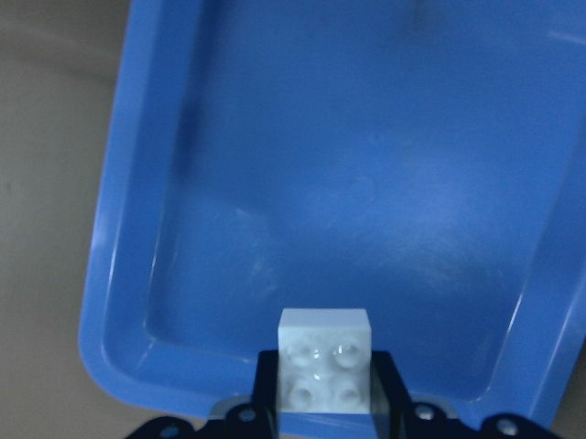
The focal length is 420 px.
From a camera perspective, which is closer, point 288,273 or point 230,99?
point 230,99

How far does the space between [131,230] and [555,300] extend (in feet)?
0.794

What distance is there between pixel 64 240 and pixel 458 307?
0.794 feet

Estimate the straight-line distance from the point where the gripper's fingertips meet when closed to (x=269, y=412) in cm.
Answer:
5.1

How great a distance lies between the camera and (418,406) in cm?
11.4

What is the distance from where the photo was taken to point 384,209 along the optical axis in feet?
0.815

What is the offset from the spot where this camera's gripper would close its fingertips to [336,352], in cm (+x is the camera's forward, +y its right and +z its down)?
(-1.8, 0.1, -1.4)

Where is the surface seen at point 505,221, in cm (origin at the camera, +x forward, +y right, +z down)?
(25.0, 12.4, 0.0)

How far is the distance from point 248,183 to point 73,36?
0.407 ft

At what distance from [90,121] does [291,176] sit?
11.8 cm

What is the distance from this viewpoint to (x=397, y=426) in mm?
108

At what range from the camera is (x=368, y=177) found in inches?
9.63

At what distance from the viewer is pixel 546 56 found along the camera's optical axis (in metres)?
0.231

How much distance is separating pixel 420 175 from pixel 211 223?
0.125m

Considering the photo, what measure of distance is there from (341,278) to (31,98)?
8.11 inches

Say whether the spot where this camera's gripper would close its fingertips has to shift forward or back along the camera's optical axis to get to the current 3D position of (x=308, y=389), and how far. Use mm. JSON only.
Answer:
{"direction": "back", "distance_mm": 20}

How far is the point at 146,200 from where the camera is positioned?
0.224 m

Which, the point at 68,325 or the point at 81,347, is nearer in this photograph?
the point at 81,347

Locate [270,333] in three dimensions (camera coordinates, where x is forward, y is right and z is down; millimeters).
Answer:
(263, -15, 70)

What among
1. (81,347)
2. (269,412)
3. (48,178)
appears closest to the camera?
(269,412)

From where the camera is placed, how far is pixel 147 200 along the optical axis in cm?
22.5

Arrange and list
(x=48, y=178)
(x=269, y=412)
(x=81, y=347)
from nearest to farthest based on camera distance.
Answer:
(x=269, y=412)
(x=81, y=347)
(x=48, y=178)

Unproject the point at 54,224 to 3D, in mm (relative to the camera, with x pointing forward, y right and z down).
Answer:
(253, -144, 2)

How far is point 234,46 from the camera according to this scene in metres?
0.230

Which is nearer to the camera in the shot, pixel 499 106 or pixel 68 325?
pixel 499 106

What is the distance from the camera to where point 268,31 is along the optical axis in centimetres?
22.9

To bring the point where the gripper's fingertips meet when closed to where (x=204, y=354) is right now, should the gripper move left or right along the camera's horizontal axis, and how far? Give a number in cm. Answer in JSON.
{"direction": "left", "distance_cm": 6.6}
